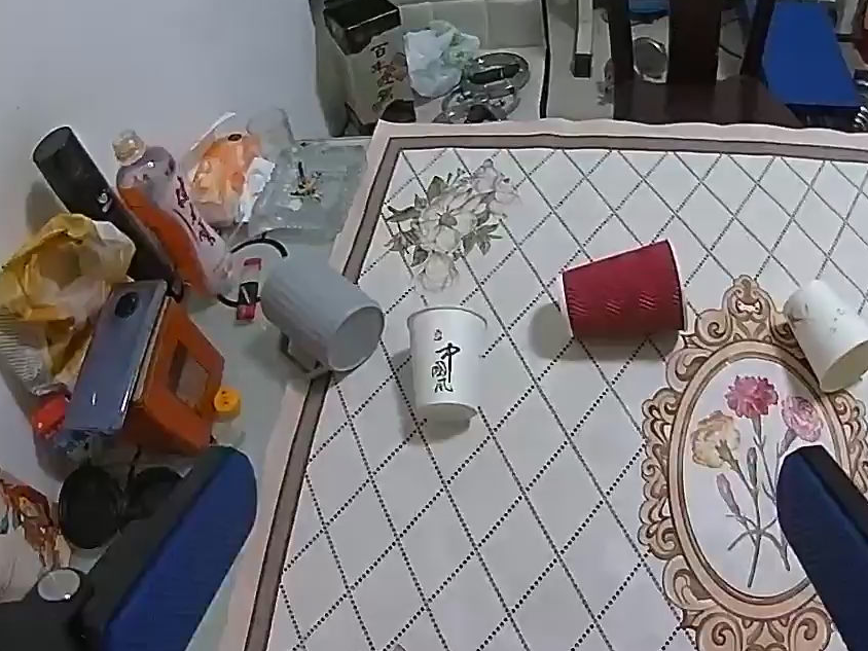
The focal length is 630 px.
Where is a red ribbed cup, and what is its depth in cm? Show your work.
Pixel: (625, 293)
Opposite edges: (566, 302), (680, 284)
Size in the image = √((680 − 566)² + (302 − 284)²) = 115 px
Actual size ≈ 10.1 cm
Depth = focal length × actual size / size in the image = 630 × 10.1 / 115 = 55.3 cm
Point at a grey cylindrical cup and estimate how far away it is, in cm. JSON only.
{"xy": [329, 321], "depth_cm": 54.6}
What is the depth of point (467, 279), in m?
0.651
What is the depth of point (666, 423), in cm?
53.3
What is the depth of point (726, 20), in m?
1.903
